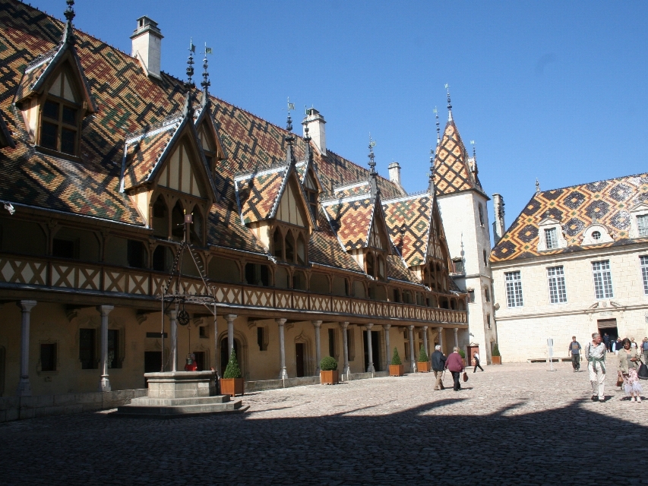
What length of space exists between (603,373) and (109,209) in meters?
13.3

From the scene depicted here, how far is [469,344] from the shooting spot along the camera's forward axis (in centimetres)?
4342

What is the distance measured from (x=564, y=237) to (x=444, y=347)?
1114 centimetres

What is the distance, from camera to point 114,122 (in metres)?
22.5

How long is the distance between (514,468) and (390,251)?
1094 inches

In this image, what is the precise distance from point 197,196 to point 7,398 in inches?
342

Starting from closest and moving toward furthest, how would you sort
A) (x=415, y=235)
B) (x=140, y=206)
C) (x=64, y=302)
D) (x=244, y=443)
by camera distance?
1. (x=244, y=443)
2. (x=64, y=302)
3. (x=140, y=206)
4. (x=415, y=235)

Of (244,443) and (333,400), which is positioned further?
(333,400)

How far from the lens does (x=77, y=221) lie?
1682 cm

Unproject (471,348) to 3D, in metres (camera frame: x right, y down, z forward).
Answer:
(9.75, 6.96, 43.36)

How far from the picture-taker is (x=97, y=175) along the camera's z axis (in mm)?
19700

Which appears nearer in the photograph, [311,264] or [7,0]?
[7,0]

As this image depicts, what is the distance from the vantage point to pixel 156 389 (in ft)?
48.1

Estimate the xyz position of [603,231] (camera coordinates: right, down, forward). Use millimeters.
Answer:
(18354, -773, 42999)

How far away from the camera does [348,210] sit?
3319cm

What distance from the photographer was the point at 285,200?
83.7 ft

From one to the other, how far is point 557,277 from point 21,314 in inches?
1423

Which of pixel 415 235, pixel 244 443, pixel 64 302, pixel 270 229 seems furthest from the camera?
pixel 415 235

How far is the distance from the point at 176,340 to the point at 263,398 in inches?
140

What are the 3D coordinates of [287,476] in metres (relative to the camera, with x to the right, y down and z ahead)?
(-0.39, 2.48, 6.97)

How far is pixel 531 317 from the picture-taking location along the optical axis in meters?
44.3

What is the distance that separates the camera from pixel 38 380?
17.1 metres

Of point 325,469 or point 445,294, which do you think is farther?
point 445,294
